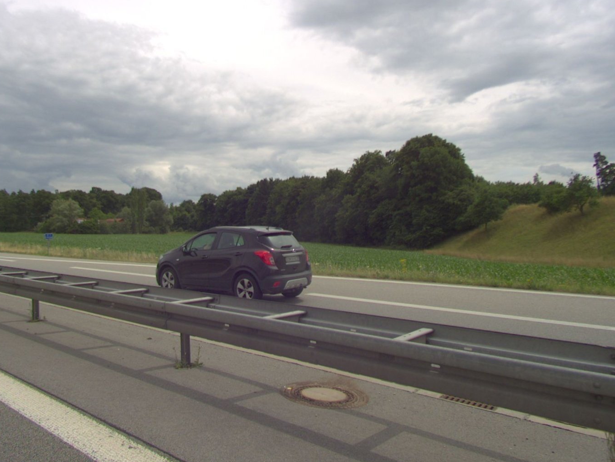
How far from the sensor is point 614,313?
9207 mm

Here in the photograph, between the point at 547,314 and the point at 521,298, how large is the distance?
6.19 feet

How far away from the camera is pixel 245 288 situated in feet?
30.9

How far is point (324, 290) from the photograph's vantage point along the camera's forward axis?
8.51m

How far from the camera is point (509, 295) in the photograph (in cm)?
1143

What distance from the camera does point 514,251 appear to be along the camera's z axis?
261 feet

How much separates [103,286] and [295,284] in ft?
23.3

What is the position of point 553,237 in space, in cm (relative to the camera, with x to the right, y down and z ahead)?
(3807, 84, 7675)

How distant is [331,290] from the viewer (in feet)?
27.4

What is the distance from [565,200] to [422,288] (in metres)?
76.9

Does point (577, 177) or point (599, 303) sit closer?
point (599, 303)

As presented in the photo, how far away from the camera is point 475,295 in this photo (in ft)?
37.6

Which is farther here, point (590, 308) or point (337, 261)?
point (590, 308)

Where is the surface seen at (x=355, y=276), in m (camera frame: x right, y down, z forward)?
(0.87, 0.82, 8.65)

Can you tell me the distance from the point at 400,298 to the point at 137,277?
8673 millimetres

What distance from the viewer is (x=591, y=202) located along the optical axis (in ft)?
248

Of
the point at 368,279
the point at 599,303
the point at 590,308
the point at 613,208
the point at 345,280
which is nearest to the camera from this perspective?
the point at 345,280

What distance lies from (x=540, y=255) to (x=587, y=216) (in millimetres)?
14113

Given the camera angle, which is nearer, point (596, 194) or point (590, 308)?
point (590, 308)

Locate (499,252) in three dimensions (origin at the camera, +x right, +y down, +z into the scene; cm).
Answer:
(3234, 349, 8234)

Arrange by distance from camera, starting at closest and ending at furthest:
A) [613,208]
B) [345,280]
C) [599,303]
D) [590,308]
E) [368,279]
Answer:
[345,280] < [368,279] < [590,308] < [599,303] < [613,208]

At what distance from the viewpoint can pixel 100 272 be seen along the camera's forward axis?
16.5 metres

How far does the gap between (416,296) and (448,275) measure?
389cm
